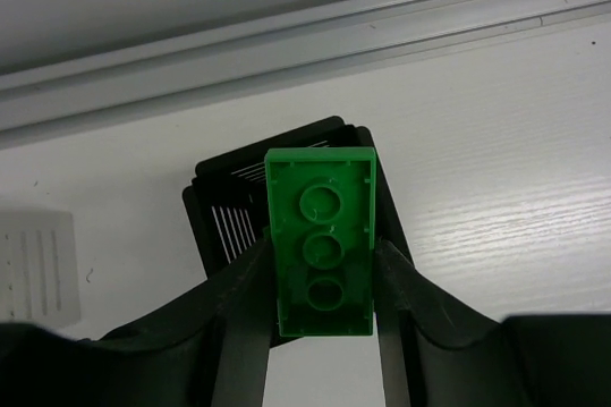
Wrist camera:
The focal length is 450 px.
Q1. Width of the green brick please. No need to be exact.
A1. 3 centimeters

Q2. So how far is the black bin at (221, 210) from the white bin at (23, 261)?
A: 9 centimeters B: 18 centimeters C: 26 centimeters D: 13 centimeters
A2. D

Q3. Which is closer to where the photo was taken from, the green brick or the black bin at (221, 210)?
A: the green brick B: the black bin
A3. A

